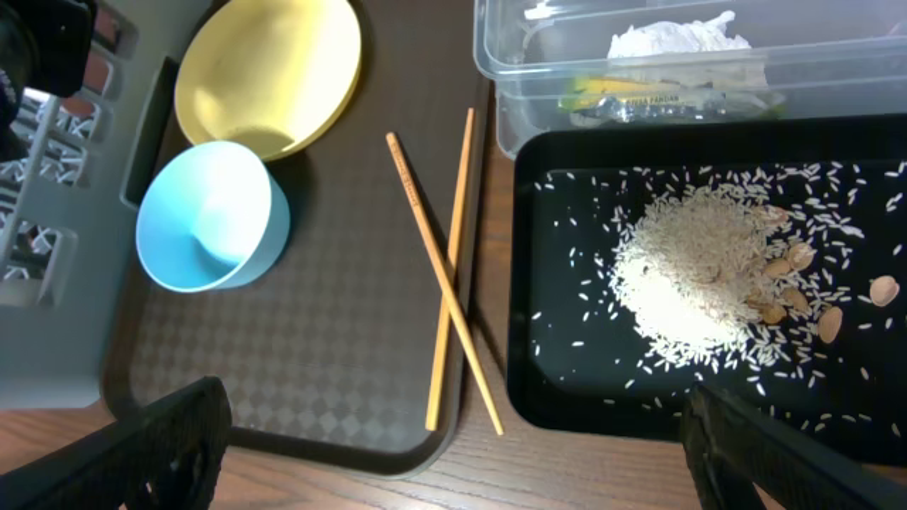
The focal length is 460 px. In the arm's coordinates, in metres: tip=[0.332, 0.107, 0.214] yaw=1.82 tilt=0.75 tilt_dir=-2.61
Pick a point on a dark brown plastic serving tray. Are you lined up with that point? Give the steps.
Dark brown plastic serving tray: pixel (571, 395)
Where the gripper would land if lowered vertically: (533, 401)
Error right in the picture ≈ 0.024 m
Error up in the picture ≈ 0.004 m
Picture right, in the arm's axes = (cos(yaw), sin(yaw)) = (cos(1.82), sin(1.82)) = (-0.247, 0.969)
Picture up, in the arm's axes = (-sin(yaw), cos(yaw)) = (-0.969, -0.247)
Move = error right × picture right + error up × picture up = 0.024 × (-0.247, 0.969) + 0.004 × (-0.969, -0.247) = (-0.010, 0.022) m
Goal = tip + move = (0.332, 0.107) + (-0.010, 0.022) = (0.322, 0.129) m
Distance to move = √((-0.010)² + 0.022²) = 0.024 m
Lined up (within 0.02 m)? 0.024 ≥ 0.02, so no
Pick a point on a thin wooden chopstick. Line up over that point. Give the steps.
Thin wooden chopstick: pixel (430, 242)
Where the gripper would land if lowered vertically: (533, 401)
Error right in the picture ≈ -0.069 m
Error up in the picture ≈ 0.109 m
Picture right, in the arm's axes = (cos(yaw), sin(yaw)) = (cos(1.82), sin(1.82)) = (-0.247, 0.969)
Picture up, in the arm's axes = (-sin(yaw), cos(yaw)) = (-0.969, -0.247)
Move = error right × picture right + error up × picture up = -0.069 × (-0.247, 0.969) + 0.109 × (-0.969, -0.247) = (-0.089, -0.094) m
Goal = tip + move = (0.332, 0.107) + (-0.089, -0.094) = (0.243, 0.013) m
Distance to move = √((-0.089)² + (-0.094)²) = 0.129 m
Lined up before the move (within 0.02 m)? 0.129 ≥ 0.02, so no
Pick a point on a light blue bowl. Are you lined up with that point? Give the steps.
Light blue bowl: pixel (213, 231)
Where the gripper would land if lowered vertically: (533, 401)
Error right in the picture ≈ -0.264 m
Error up in the picture ≈ 0.133 m
Picture right, in the arm's axes = (cos(yaw), sin(yaw)) = (cos(1.82), sin(1.82)) = (-0.247, 0.969)
Picture up, in the arm's axes = (-sin(yaw), cos(yaw)) = (-0.969, -0.247)
Move = error right × picture right + error up × picture up = -0.264 × (-0.247, 0.969) + 0.133 × (-0.969, -0.247) = (-0.064, -0.289) m
Goal = tip + move = (0.332, 0.107) + (-0.064, -0.289) = (0.268, -0.182) m
Distance to move = √((-0.064)² + (-0.289)²) = 0.296 m
Lined up (within 0.02 m)? 0.296 ≥ 0.02, so no
